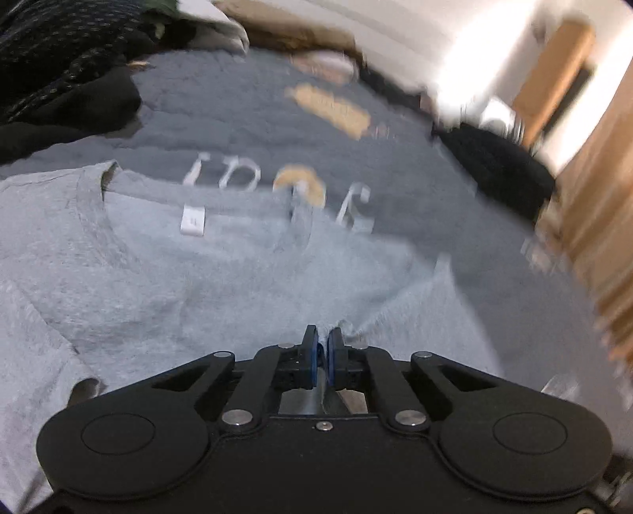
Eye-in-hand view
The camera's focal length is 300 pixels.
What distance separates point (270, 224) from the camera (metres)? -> Somewhere near 0.225 metres.
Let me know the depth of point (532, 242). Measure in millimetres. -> It's roughly 575 millimetres from the lens.
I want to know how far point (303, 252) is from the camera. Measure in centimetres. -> The camera is 22.0 centimetres from point (303, 252).
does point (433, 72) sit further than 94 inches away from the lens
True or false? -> False
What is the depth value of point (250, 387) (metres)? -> It's 0.073 metres away.
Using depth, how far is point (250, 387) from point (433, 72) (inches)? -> I'd say 71.3 inches.
